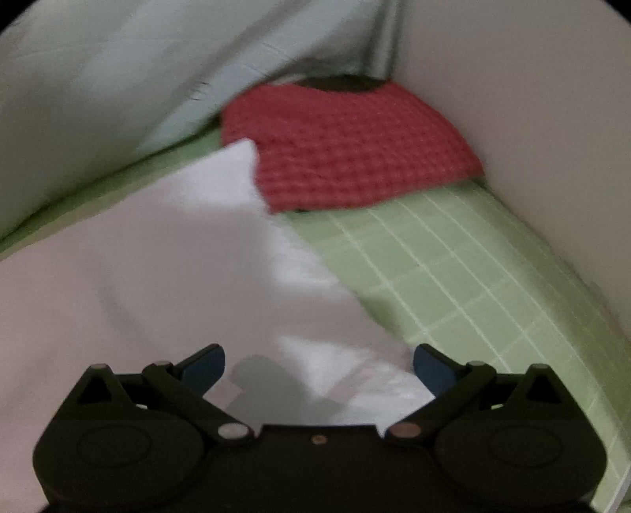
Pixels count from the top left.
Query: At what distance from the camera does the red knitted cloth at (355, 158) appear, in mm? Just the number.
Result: 276
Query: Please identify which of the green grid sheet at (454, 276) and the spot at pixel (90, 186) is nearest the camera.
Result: green grid sheet at (454, 276)
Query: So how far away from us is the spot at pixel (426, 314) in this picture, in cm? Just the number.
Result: 20.5
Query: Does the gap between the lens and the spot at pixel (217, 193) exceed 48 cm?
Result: no
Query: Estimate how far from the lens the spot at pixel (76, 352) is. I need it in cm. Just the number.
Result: 16.4
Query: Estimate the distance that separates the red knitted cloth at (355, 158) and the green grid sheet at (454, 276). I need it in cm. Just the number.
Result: 14.9
